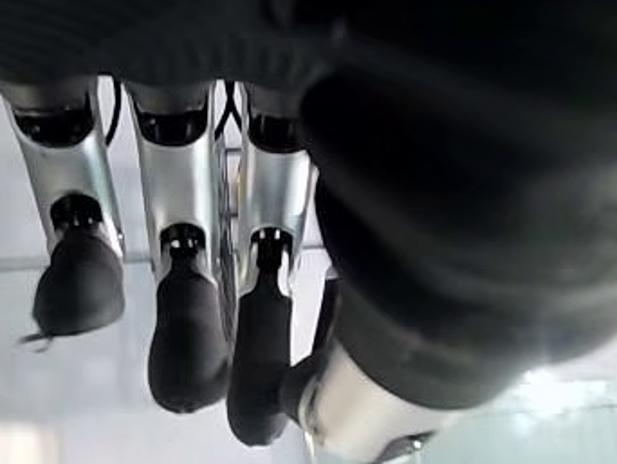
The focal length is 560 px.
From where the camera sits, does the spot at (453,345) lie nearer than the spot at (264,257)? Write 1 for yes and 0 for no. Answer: 1
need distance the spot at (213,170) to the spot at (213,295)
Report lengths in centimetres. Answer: 3.0 cm
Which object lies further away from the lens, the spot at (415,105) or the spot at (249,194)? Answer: the spot at (249,194)
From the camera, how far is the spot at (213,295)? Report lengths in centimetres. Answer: 13.9 cm
